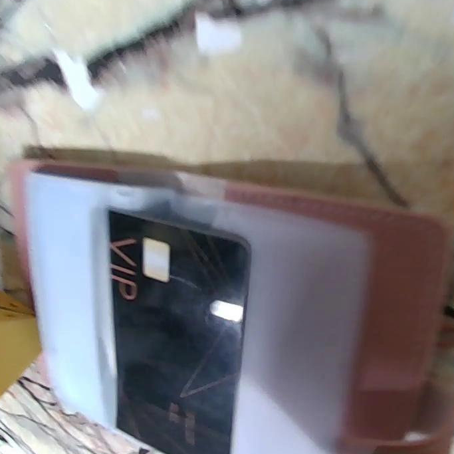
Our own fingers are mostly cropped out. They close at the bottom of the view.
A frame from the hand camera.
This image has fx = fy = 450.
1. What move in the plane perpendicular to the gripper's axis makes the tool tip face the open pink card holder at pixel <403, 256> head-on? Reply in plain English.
The offset is 2.9 cm right and 3.5 cm up.
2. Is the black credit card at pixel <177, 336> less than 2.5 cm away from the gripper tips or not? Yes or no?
no
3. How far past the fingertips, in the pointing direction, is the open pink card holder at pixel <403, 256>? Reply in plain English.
2.5 cm along the approach axis.
